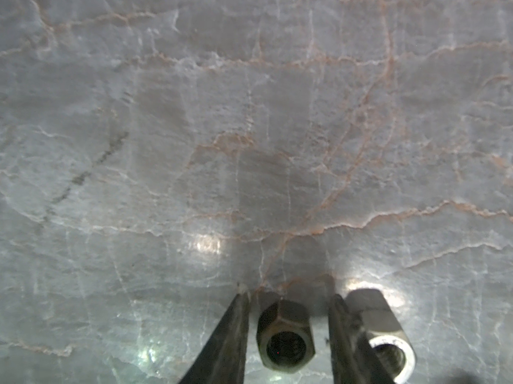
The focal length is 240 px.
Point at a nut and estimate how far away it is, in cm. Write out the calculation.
Position in the image: (283, 327)
Endpoints: (257, 341), (311, 331)
Apparent size = √((311 - 257)² + (341 - 331)²) = 55 px
True size ≈ 1.9 cm
Depth = focal length · true size / apparent size = 240 · 1.9 / 55 = 8.3 cm
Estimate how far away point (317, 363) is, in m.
0.099
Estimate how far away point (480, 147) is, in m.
0.083
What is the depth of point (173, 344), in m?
0.098
